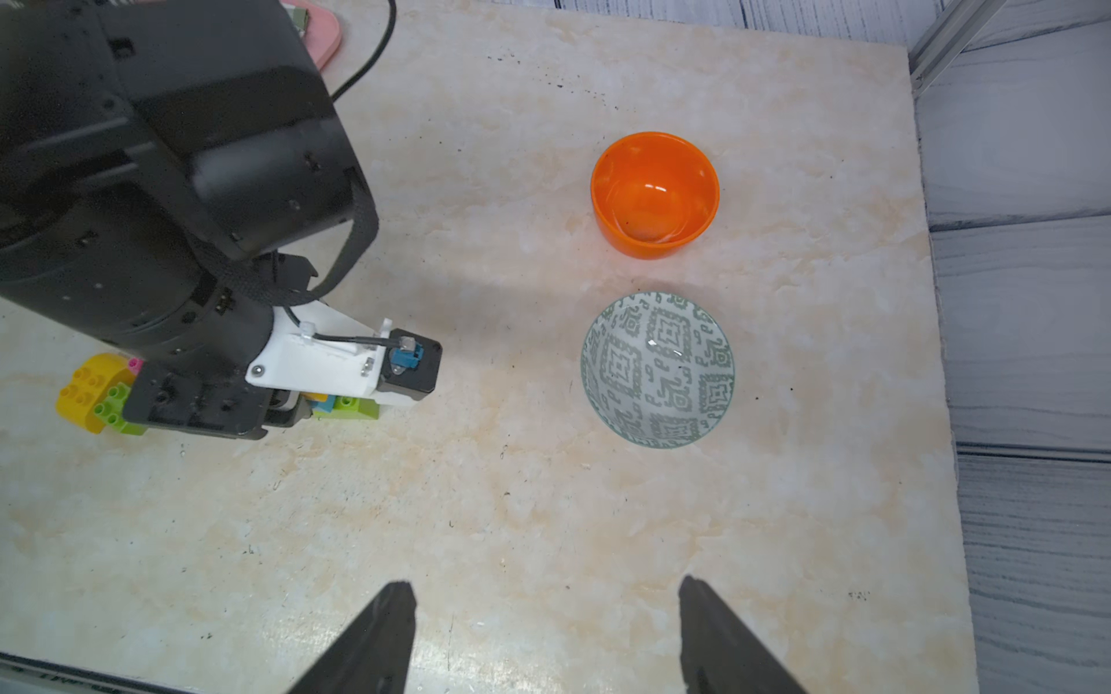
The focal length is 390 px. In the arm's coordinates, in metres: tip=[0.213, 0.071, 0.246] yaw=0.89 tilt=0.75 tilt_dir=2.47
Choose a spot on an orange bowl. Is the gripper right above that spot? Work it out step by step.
Orange bowl: pixel (654, 181)
Where the gripper would land: (553, 521)
Gap right in the picture ≈ 0.092 m
Gap up in the picture ≈ 0.278 m
Picture right, in the arm's axes = (cos(yaw), sin(yaw)) = (cos(0.89), sin(0.89)) = (0.629, 0.777)
Picture up, in the arm's axes = (-sin(yaw), cos(yaw)) = (-0.777, 0.629)
Move = gap right × picture right + gap up × picture up = 0.092 × (0.629, 0.777) + 0.278 × (-0.777, 0.629) = (-0.158, 0.246) m
New position = tip + move = (0.213, 0.071) + (-0.158, 0.246) = (0.055, 0.317) m
Distance to move = √((-0.158)² + 0.246²) = 0.292 m
Lined up (within 0.02 m)? 0.292 ≥ 0.02, so no
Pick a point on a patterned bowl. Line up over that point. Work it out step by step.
Patterned bowl: pixel (657, 355)
Where the gripper would land: (553, 521)
Gap right in the picture ≈ 0.088 m
Gap up in the picture ≈ 0.125 m
Picture right, in the arm's axes = (cos(yaw), sin(yaw)) = (cos(0.89), sin(0.89)) = (0.629, 0.777)
Picture up, in the arm's axes = (-sin(yaw), cos(yaw)) = (-0.777, 0.629)
Move = gap right × picture right + gap up × picture up = 0.088 × (0.629, 0.777) + 0.125 × (-0.777, 0.629) = (-0.042, 0.147) m
New position = tip + move = (0.213, 0.071) + (-0.042, 0.147) = (0.171, 0.218) m
Distance to move = √((-0.042)² + 0.147²) = 0.153 m
Lined up before the move (within 0.02 m)? 0.153 ≥ 0.02, so no
